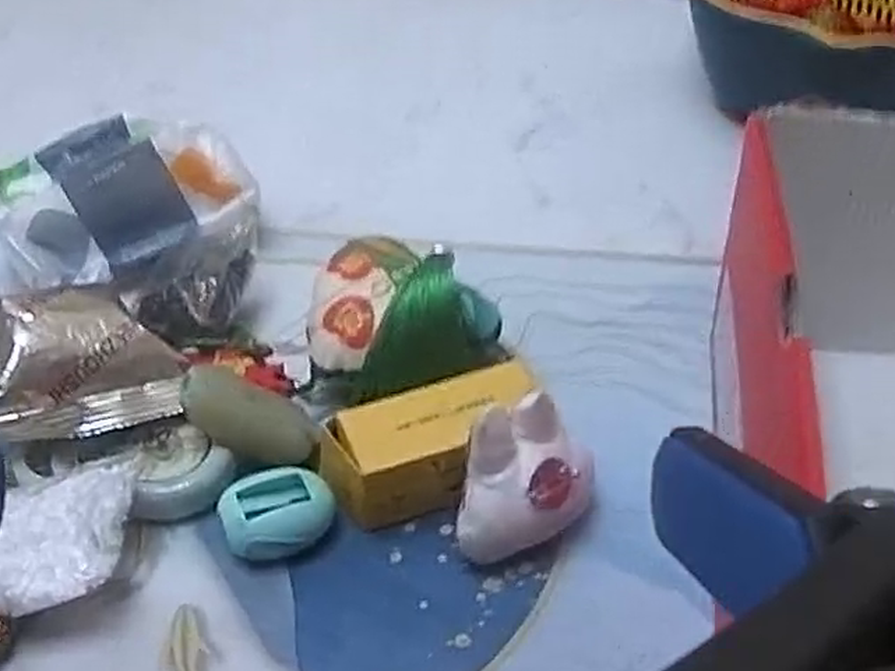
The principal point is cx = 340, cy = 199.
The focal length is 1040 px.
Q: Determine the 3D coordinates of the brown foil packet in the camera frame, defined as x right, y forward, z up, and express them in centimetres.
A: (-9.7, 36.7, -6.0)
Q: Give the white-pink plush's coordinates in the camera frame, in centimetres, with axes x right, y forward, z up.
A: (6.2, 32.2, -9.0)
Q: In centimetres, what is the displacement from the camera's optical center to the green tasselled ornament? Use the axes x right, y forward, z up.
A: (2.4, 38.4, -4.3)
